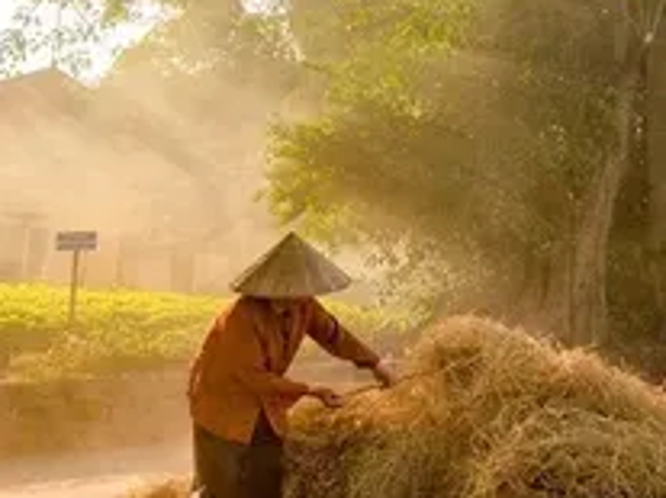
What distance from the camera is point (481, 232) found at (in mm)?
12510

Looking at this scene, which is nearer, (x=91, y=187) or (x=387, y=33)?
(x=387, y=33)

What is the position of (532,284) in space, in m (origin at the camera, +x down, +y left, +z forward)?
(0.52, -2.93, 13.13)

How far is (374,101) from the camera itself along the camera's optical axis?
40.3 feet

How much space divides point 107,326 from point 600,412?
787 centimetres

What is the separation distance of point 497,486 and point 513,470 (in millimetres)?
102

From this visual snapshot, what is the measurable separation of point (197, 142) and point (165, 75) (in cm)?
539

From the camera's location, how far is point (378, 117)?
1229 centimetres

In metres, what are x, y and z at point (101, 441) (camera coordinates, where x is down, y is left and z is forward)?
(1.91, 2.22, 9.80)

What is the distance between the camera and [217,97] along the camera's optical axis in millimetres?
34254

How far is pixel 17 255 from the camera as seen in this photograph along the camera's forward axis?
24113 millimetres

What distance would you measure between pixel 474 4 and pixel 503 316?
4.52 meters

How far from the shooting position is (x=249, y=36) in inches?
945

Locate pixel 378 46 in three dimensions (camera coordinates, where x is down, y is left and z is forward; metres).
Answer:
(-2.75, -0.65, 12.42)

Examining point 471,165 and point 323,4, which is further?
point 323,4

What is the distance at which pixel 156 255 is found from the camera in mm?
27664

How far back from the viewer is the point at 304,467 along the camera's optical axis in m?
5.46

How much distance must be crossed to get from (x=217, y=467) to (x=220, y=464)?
0.07 ft

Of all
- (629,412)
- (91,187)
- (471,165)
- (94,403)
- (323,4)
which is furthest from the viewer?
(91,187)

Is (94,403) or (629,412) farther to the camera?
(94,403)

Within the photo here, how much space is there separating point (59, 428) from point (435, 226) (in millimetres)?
5610

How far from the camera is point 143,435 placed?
10085mm

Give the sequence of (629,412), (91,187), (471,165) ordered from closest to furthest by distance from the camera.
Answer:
1. (629,412)
2. (471,165)
3. (91,187)
